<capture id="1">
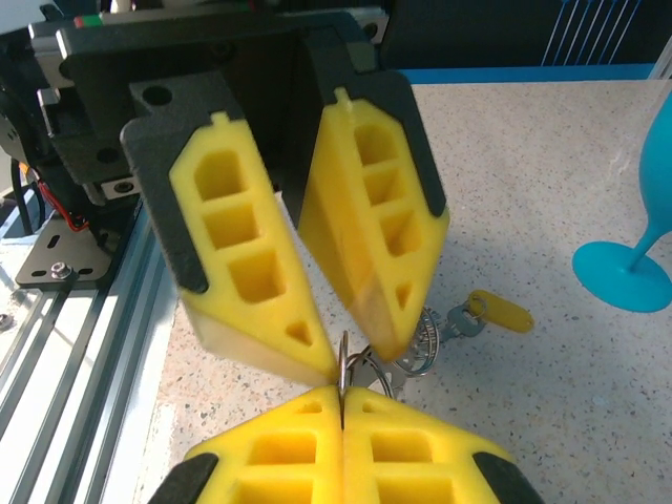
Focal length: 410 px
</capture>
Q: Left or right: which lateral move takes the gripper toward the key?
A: right
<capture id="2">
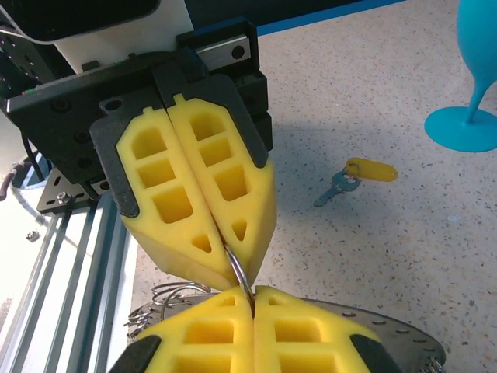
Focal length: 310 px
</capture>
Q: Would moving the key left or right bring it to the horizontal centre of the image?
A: left
